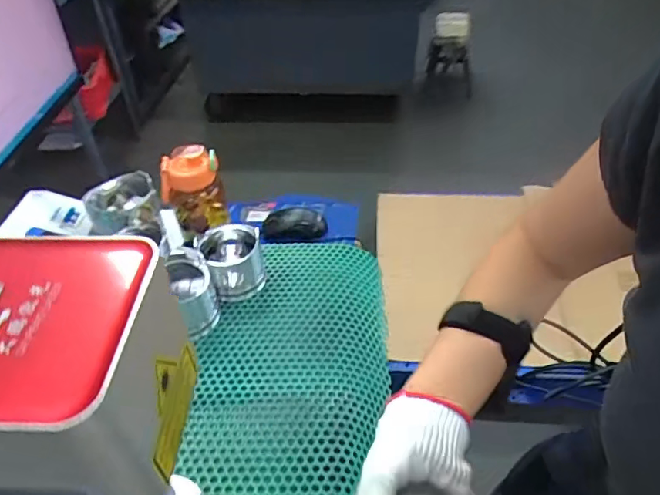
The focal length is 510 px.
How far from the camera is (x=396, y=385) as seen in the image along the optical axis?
54.23 inches

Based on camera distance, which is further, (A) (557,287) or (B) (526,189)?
(B) (526,189)

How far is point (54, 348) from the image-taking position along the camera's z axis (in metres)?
0.21

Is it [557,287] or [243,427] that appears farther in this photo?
[243,427]

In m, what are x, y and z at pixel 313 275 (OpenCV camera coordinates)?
(-0.026, 0.044, 0.798)

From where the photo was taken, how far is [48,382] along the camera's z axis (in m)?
0.19

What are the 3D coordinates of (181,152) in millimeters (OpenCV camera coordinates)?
(-236, -151, 805)

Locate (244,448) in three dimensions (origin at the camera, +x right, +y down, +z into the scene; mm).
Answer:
(-99, 232, 585)

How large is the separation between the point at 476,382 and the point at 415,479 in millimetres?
94

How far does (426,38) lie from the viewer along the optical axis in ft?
8.93

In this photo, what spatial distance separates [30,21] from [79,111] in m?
1.53

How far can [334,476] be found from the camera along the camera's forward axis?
0.56 m

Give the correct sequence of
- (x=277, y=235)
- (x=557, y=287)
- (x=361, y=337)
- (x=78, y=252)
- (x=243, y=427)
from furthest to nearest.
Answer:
1. (x=277, y=235)
2. (x=361, y=337)
3. (x=243, y=427)
4. (x=557, y=287)
5. (x=78, y=252)

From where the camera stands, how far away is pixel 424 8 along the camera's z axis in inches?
97.45

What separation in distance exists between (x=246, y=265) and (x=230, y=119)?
2.16 meters

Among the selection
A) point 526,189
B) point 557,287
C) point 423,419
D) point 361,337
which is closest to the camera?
point 423,419

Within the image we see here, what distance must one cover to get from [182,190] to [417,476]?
616 millimetres

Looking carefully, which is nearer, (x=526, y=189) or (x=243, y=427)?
(x=243, y=427)

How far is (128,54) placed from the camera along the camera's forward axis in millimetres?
2284

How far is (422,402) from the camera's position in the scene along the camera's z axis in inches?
14.71

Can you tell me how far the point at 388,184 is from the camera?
2529mm

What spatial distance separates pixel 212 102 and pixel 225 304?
2.01m

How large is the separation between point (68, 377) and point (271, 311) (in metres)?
0.56
